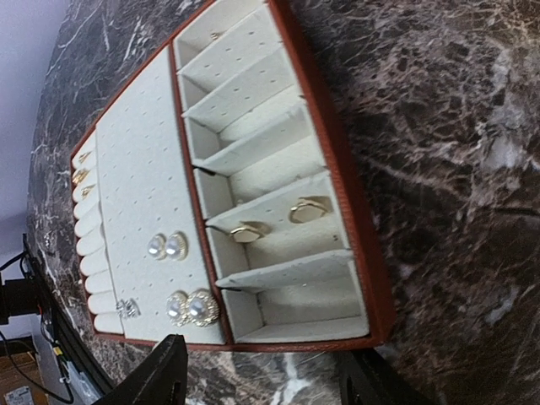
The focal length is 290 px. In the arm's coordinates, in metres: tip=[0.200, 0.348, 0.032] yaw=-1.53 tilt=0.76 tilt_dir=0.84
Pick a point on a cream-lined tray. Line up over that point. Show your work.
Cream-lined tray: pixel (205, 160)
Spot straight below the gripper: (263, 349)
Error right in the picture ≈ -0.028 m
Error up in the picture ≈ 0.070 m
Picture right, in the arm's axes = (cos(yaw), sin(yaw)) = (cos(-1.53), sin(-1.53)) = (0.041, -0.999)
Picture up, in the arm's axes = (-sin(yaw), cos(yaw)) = (0.999, 0.041)
Move = error right · picture right + error up · picture up = -0.028 · (0.041, -0.999) + 0.070 · (0.999, 0.041) = (0.069, 0.031) m
Goal = tip + move = (0.200, 0.348) + (0.069, 0.031) = (0.269, 0.379) m
Distance to move = √(0.069² + 0.031²) = 0.076 m
Lined up already (within 0.02 m)? 0.076 ≥ 0.02, so no
